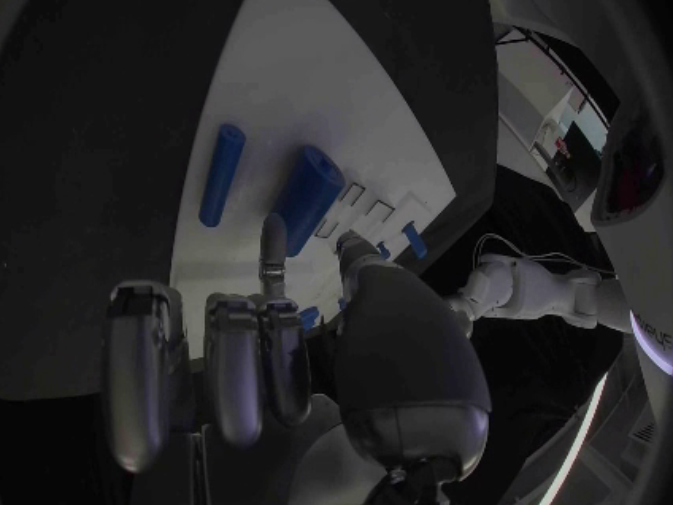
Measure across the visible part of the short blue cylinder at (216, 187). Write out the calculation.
Actual span ≈ 5.1 cm
Opposite edges: (206, 226), (234, 126)
Span in pixels = √((234 − 206)² + (226 − 126)²) = 104 px
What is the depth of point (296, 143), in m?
0.125
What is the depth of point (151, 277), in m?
0.148
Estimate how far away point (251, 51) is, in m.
0.076
